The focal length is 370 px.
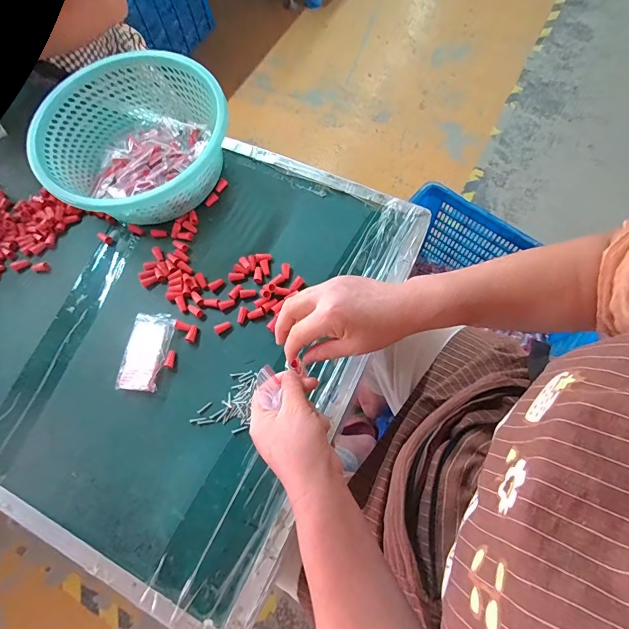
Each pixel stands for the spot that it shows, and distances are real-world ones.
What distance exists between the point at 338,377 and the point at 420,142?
1366mm

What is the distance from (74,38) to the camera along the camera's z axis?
26.20 inches

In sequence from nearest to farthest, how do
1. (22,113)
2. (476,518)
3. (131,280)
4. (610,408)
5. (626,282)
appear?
(610,408) → (476,518) → (626,282) → (131,280) → (22,113)

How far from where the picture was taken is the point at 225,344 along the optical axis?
0.499 m

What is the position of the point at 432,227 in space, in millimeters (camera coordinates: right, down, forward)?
(395, -291, 1224)

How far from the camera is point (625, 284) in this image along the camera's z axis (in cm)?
28.0

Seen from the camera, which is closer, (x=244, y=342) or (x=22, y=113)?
(x=244, y=342)

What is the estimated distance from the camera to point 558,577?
0.161 meters

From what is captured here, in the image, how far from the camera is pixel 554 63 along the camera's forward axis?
171.4cm

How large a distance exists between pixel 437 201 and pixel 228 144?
0.701 meters

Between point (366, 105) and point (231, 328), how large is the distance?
1.514 meters

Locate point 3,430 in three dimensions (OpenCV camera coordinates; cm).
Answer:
(-40.4, 15.0, 48.5)

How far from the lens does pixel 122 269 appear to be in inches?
21.46

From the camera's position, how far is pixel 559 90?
1649mm

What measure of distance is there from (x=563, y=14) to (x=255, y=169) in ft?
7.228

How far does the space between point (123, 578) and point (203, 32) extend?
7.443 ft

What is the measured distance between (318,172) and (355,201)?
0.256 feet

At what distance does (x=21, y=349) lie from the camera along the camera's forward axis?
52.5 centimetres

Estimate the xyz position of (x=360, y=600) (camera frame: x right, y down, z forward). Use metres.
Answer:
(0.033, 0.207, 0.269)

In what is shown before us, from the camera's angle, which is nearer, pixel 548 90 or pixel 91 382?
pixel 91 382

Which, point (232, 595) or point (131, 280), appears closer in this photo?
point (232, 595)

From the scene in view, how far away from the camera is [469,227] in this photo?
3.633 ft

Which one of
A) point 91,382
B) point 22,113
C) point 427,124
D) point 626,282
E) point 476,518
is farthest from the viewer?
point 427,124
